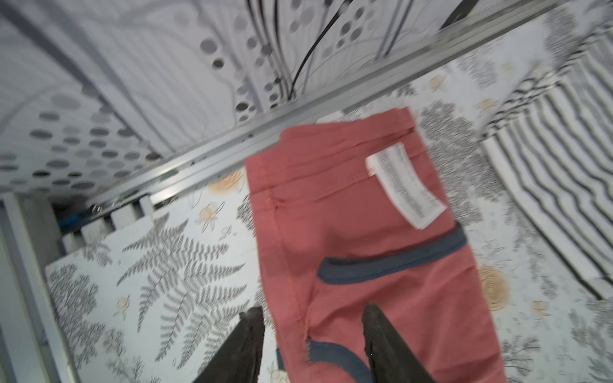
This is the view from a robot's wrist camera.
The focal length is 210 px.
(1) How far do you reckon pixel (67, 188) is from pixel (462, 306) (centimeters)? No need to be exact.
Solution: 39
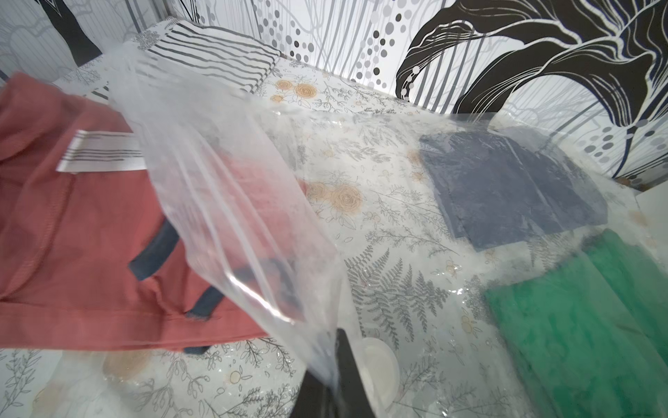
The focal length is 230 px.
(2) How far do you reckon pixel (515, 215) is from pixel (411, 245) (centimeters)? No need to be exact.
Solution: 17
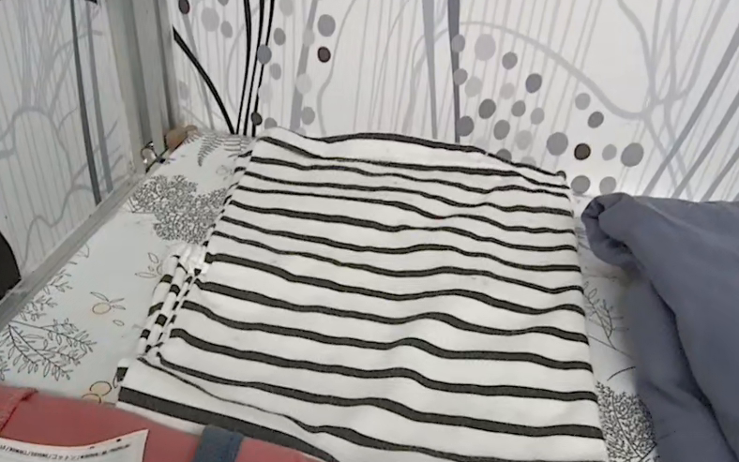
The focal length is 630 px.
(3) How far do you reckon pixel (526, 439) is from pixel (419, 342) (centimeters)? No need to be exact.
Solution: 6
